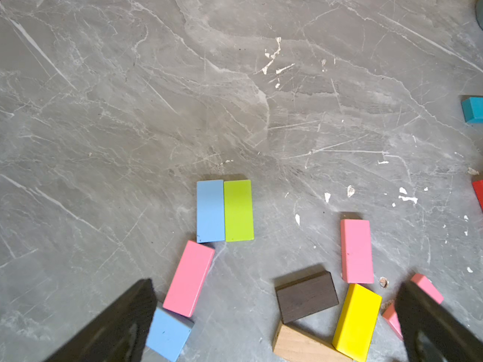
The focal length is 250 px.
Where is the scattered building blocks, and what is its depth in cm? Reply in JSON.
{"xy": [356, 323], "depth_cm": 24.8}
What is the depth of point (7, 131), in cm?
28.3
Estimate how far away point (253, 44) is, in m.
0.347
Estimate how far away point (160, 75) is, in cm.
32.1
